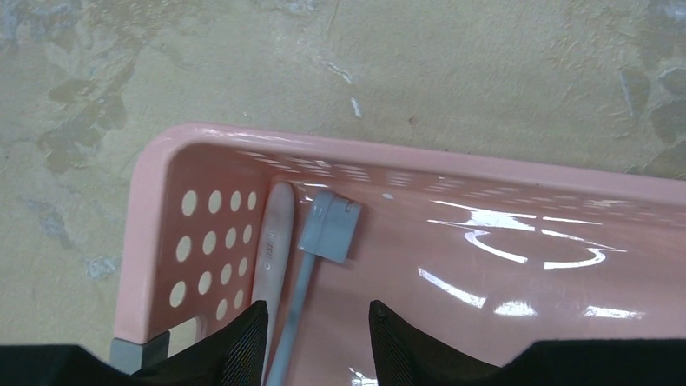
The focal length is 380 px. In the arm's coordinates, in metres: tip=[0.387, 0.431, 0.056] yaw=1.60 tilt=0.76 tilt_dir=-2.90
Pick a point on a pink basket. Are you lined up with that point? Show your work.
Pink basket: at (516, 252)
Going straight down, the gripper lands at: (332, 289)
Gap right in the image ~ 0.082 m
Gap up in the image ~ 0.019 m
Image right, in the arm's axes = (cos(yaw), sin(yaw)) = (cos(1.60), sin(1.60)) = (-0.029, 1.000)
Image up, in the arm's axes = (-sin(yaw), cos(yaw)) = (-1.000, -0.029)
Move = gap right * image right + gap up * image up = 0.082 * (-0.029, 1.000) + 0.019 * (-1.000, -0.029) = (-0.021, 0.081) m
Target = tip + move = (0.387, 0.431) + (-0.021, 0.081) = (0.366, 0.512) m
Length of the move = sqrt((-0.021)**2 + 0.081**2) = 0.084 m
Lined up (within 0.02 m)? 0.084 >= 0.02, so no
